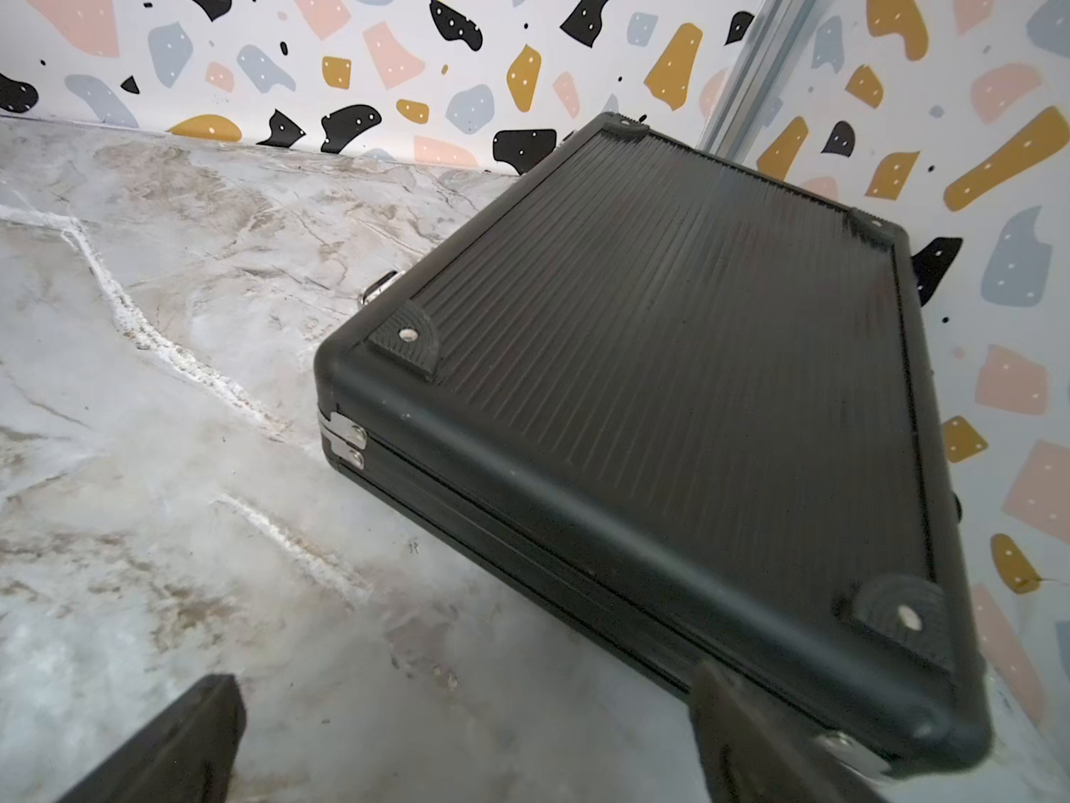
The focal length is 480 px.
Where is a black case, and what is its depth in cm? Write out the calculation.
Pixel: (630, 391)
Endpoints: (377, 296), (955, 526)
Size in pixels = sqrt((955 - 377)^2 + (526 - 296)^2) = 622 px
Physical size: about 19.3 cm
Distance from the camera = focal length * physical size / size in pixels = 480 * 19.3 / 622 = 14.9 cm
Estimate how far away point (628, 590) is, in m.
0.132
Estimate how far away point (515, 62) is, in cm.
37.1
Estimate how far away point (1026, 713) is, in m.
0.200
